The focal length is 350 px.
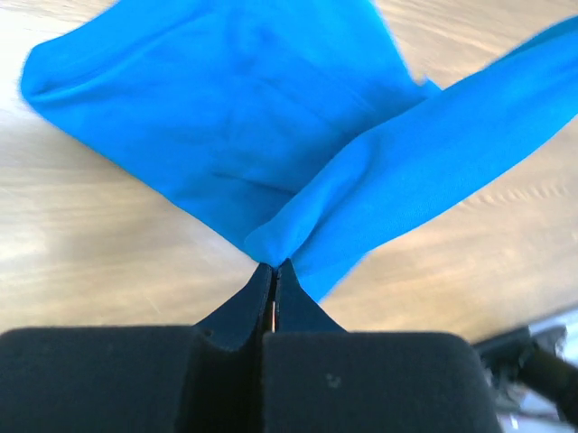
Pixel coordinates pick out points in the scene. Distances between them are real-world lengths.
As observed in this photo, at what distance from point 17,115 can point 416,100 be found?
26.6 centimetres

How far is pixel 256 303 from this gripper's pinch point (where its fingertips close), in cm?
5.6

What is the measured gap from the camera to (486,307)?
16.87 inches

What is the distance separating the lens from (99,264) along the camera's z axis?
0.217m

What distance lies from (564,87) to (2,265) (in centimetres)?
32.6

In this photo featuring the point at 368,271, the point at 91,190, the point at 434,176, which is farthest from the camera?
the point at 368,271

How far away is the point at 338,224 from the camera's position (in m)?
0.158

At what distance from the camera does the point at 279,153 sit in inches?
9.69

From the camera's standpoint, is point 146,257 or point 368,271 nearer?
point 146,257

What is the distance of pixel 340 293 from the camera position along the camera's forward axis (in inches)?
12.37

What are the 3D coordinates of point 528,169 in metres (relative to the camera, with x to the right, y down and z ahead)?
(0.270, -0.059, 0.397)

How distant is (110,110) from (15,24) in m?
0.054

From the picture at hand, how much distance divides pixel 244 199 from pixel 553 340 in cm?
54.6

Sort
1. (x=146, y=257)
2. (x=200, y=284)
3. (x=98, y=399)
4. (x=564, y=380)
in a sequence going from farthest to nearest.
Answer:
(x=564, y=380)
(x=200, y=284)
(x=146, y=257)
(x=98, y=399)

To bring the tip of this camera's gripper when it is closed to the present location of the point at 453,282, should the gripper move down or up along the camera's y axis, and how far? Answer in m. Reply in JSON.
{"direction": "down", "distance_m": 0.049}

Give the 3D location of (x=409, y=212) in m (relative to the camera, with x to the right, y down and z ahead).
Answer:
(0.057, -0.004, 0.170)

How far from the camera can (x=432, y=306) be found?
1.242 ft

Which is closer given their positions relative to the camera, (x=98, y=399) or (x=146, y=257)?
(x=98, y=399)

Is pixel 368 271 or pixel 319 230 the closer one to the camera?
pixel 319 230

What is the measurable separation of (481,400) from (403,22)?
30.5cm

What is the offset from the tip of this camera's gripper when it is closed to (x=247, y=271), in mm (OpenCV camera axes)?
(-27, 20, 116)

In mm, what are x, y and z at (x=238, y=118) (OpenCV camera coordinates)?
(-34, -67, 230)

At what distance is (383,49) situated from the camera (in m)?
0.266

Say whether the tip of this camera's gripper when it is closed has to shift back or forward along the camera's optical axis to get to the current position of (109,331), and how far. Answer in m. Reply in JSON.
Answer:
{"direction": "back", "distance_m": 0.116}

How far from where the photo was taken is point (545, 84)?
0.627ft

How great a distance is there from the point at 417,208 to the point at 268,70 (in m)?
0.135

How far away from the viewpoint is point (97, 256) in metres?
0.215
